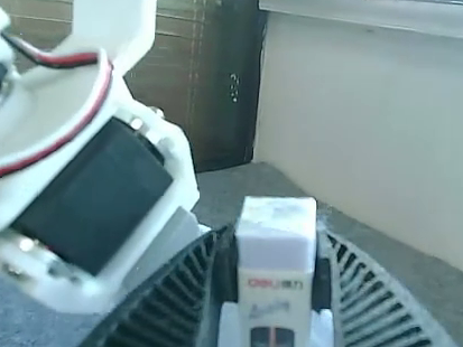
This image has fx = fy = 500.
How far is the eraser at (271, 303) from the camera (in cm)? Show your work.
Physical span ≈ 1.7 cm
Edges: (238, 303), (311, 303)
Apparent span = 311 − 238 = 73 px
Distance from the camera = focal length × physical span ÷ apparent span = 500 × 1.7 ÷ 73 = 11.6 cm
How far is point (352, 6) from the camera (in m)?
0.556
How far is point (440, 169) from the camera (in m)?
0.548
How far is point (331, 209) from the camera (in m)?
0.670
